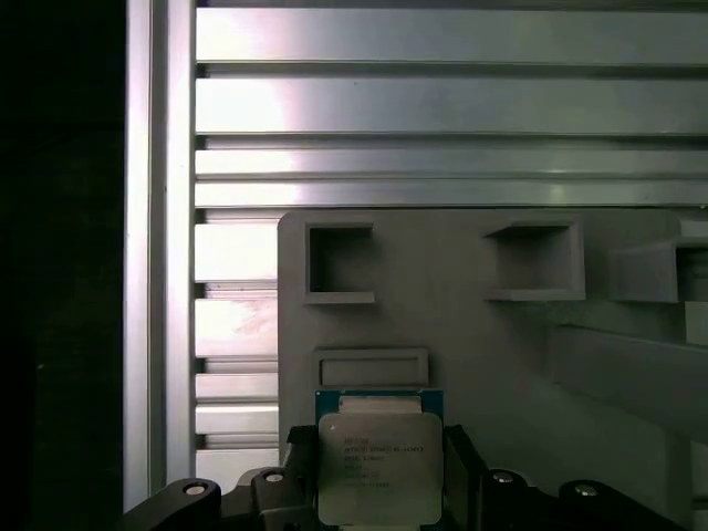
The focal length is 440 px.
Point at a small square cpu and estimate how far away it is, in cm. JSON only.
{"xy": [379, 478], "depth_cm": 14.7}
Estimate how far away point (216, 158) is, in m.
0.237
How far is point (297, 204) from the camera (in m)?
0.237
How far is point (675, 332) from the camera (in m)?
0.234
